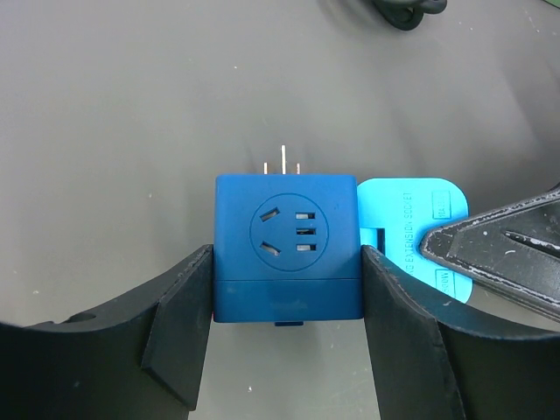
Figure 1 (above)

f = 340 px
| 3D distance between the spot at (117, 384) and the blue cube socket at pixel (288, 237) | 0.079m |
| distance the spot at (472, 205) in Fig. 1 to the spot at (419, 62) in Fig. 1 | 0.100m |
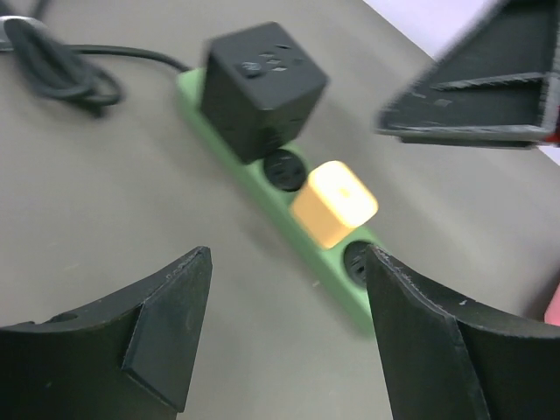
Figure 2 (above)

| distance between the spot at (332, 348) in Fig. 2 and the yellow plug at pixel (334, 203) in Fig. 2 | 0.105m |
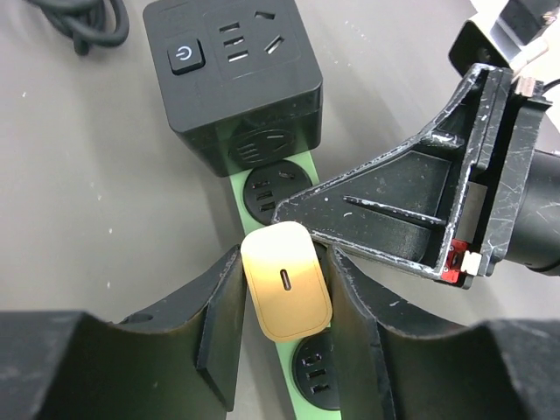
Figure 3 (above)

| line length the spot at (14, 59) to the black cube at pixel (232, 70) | 0.140m |
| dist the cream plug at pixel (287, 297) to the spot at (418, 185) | 0.079m |
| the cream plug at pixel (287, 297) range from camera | 0.125m |
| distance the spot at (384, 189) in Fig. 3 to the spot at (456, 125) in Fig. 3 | 0.043m |
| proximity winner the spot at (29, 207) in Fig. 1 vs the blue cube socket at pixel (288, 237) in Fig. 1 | The blue cube socket at pixel (288, 237) in Fig. 1 |
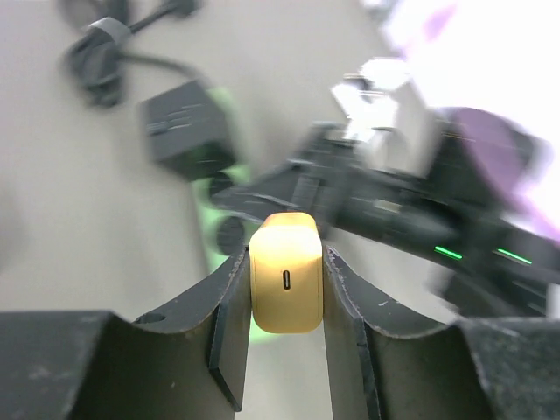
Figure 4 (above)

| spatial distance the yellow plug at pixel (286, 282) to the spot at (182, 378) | 0.073m |
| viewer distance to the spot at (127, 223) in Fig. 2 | 0.232m |
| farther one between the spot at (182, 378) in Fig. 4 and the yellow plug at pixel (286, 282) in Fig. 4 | The yellow plug at pixel (286, 282) in Fig. 4 |
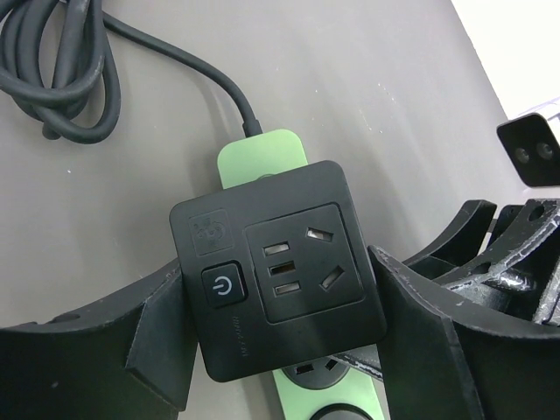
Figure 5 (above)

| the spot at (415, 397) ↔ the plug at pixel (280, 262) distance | 0.053m |
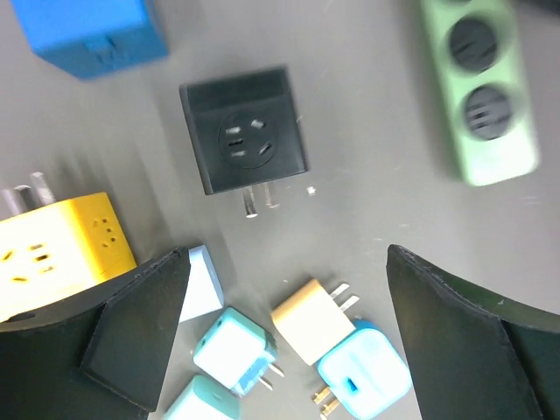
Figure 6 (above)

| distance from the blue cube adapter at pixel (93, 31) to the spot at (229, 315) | 0.185m |
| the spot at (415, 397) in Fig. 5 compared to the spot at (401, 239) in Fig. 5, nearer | The spot at (415, 397) in Fig. 5 |
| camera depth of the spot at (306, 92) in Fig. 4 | 0.452m |
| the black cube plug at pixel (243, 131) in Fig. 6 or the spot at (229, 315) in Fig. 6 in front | The black cube plug at pixel (243, 131) in Fig. 6 |
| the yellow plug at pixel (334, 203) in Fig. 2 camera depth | 0.208m |
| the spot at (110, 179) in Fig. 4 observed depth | 0.320m |
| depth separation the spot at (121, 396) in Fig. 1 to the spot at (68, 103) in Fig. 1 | 0.130m |
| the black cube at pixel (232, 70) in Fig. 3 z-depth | 0.133m |
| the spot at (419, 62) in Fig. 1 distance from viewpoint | 0.225m |
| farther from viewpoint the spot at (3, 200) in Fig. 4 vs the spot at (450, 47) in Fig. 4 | The spot at (450, 47) in Fig. 4 |
